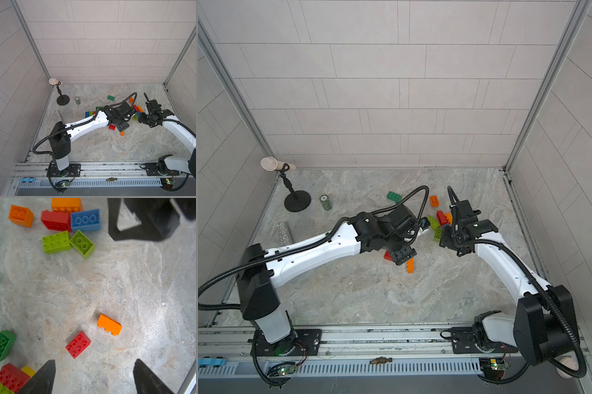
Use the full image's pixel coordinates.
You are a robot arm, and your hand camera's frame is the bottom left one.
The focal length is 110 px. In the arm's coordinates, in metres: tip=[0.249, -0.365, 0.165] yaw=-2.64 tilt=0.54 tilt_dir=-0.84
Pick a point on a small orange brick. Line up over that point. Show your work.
Small orange brick: at (109, 324)
Where the gripper would land: (104, 328)
Error right in the image ≈ 0.012 m
Error up in the image ≈ 0.012 m
Image right, in the arm's axes = (cos(yaw), sin(yaw)) = (cos(-2.64), sin(-2.64)) = (-0.877, -0.481)
Image up, in the arm's axes = (-sin(yaw), cos(yaw)) = (0.481, -0.877)
Move = error right × image right + error up × image up = 0.012 × (-0.877, -0.481) + 0.012 × (0.481, -0.877) = (-0.005, -0.016) m
Target = tip + move = (0.249, -0.365) + (-0.005, -0.016) = (0.244, -0.381) m
Distance to move = √((-0.005)² + (-0.016)²) = 0.017 m
Lined up to begin with (within 0.02 m)? 0.017 < 0.02, so yes
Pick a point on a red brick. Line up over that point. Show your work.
Red brick: at (77, 344)
Where the gripper would land: (104, 328)
Error right in the image ≈ -0.055 m
Error up in the image ≈ -0.029 m
Image right, in the arm's axes = (cos(yaw), sin(yaw)) = (cos(-2.64), sin(-2.64)) = (-0.877, -0.481)
Image up, in the arm's axes = (-sin(yaw), cos(yaw)) = (0.481, -0.877)
Move = error right × image right + error up × image up = -0.055 × (-0.877, -0.481) + (-0.029) × (0.481, -0.877) = (0.034, 0.052) m
Target = tip + move = (0.249, -0.365) + (0.034, 0.052) = (0.283, -0.313) m
Distance to move = √(0.034² + 0.052²) = 0.062 m
Lined up to begin with (within 0.02 m)? 0.062 ≥ 0.02, so no
